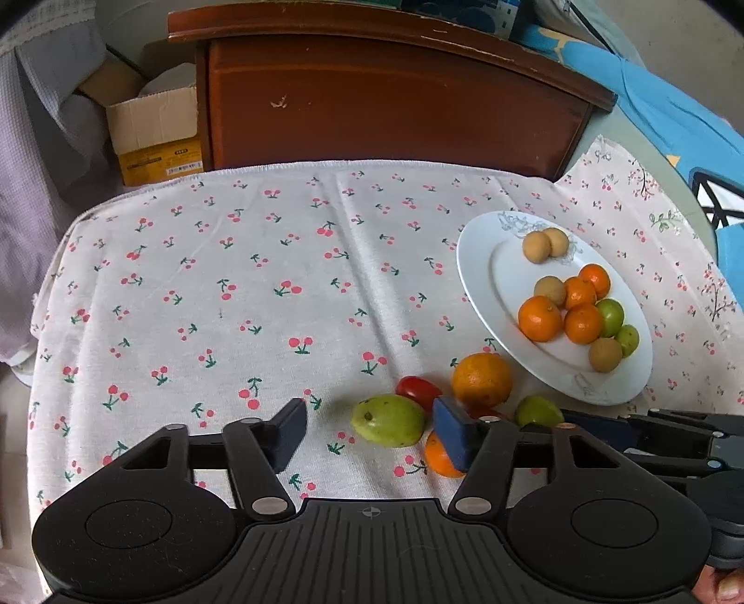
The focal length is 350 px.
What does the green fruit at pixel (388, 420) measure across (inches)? 1.4
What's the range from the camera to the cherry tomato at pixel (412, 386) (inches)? 7.2
